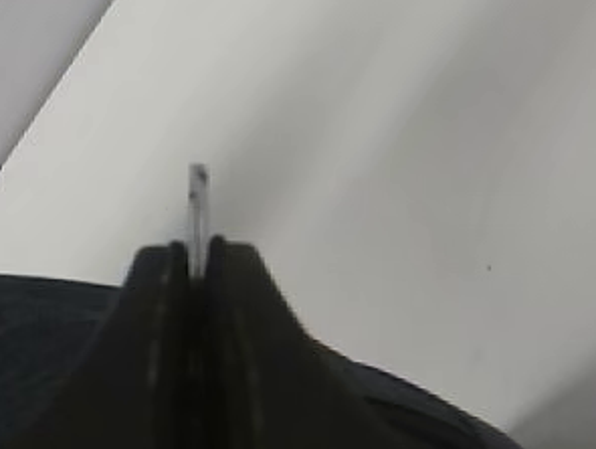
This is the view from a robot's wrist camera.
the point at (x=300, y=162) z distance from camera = 17.2 inches
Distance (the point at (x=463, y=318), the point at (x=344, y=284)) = 2.4 inches
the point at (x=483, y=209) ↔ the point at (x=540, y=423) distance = 3.1 inches
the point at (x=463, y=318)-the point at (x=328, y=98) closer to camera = the point at (x=463, y=318)
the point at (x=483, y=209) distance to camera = 13.7 inches
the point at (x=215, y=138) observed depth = 19.8 inches
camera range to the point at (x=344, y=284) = 15.0 inches
